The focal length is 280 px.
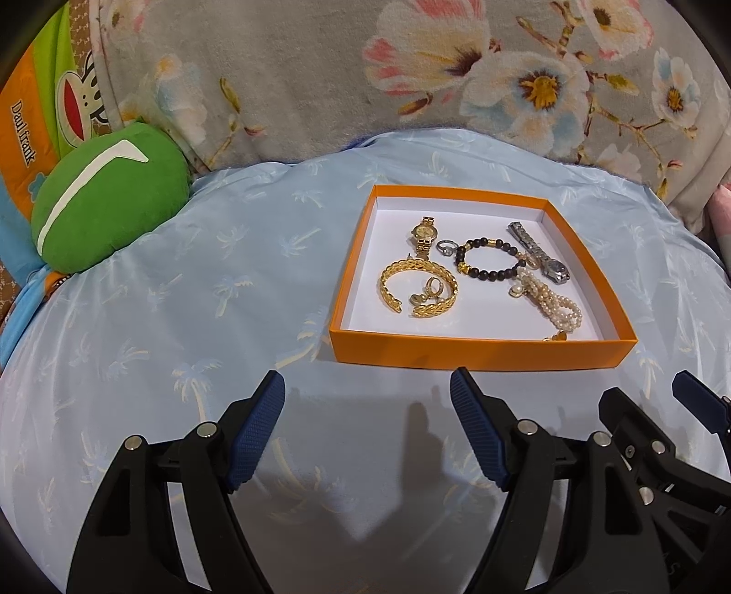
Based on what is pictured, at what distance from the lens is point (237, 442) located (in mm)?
66

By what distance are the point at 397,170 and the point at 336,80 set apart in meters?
0.172

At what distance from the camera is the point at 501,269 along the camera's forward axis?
224 mm

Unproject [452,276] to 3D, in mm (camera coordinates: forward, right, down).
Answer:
(212, 68, -16)

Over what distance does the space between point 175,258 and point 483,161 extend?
0.402m

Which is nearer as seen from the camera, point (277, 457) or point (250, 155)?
point (277, 457)

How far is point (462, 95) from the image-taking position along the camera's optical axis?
1.025ft

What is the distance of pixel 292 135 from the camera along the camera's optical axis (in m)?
0.389

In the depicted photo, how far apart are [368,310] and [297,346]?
0.056 metres

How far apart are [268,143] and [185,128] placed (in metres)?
0.170

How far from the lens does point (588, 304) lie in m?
0.184

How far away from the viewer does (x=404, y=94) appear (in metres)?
0.327

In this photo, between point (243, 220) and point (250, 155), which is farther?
point (250, 155)

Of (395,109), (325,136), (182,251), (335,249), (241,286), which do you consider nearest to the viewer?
(241,286)

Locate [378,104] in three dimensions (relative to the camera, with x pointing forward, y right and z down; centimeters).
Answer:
(34.7, 1.9, -28.4)

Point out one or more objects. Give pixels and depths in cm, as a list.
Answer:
- orange box [479,354]: 14.4 cm

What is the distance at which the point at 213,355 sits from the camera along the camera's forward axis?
172 millimetres

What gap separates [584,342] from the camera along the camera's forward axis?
0.126 meters
